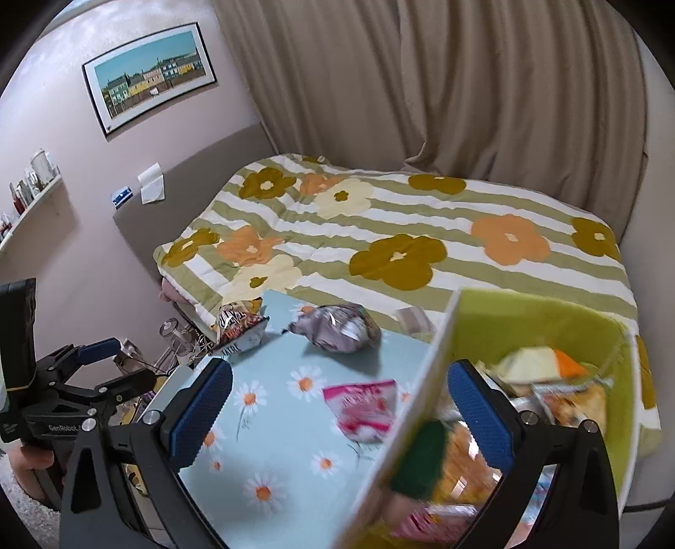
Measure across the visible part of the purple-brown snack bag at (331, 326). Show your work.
Real span ≈ 6.4 cm
Edges: (331, 305), (331, 351)
Span in pixels = 351 - 305 = 46 px
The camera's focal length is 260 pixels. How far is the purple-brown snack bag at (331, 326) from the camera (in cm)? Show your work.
Depth = focal length * real span / span in pixels = 260 * 6.4 / 46 = 36.2 cm
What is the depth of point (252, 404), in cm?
36.8
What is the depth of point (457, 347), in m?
0.296
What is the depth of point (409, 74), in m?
0.809
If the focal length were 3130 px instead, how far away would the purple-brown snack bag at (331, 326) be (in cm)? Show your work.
Depth = focal length * real span / span in pixels = 3130 * 6.4 / 46 = 435.5 cm
